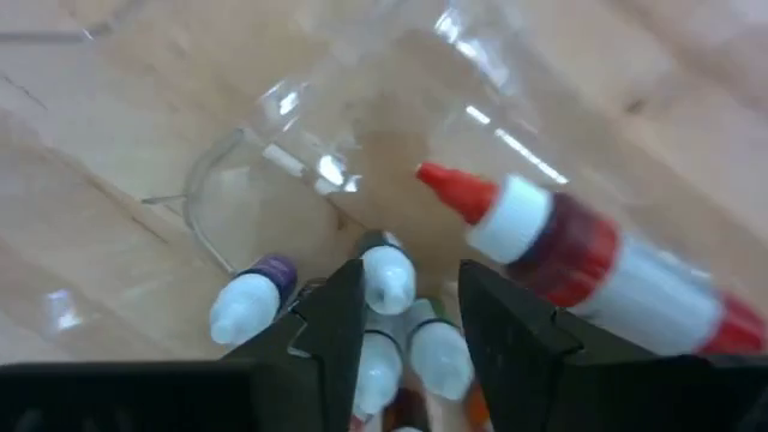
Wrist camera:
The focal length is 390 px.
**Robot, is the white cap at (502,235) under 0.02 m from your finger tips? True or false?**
false

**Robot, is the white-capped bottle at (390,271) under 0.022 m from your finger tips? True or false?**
true

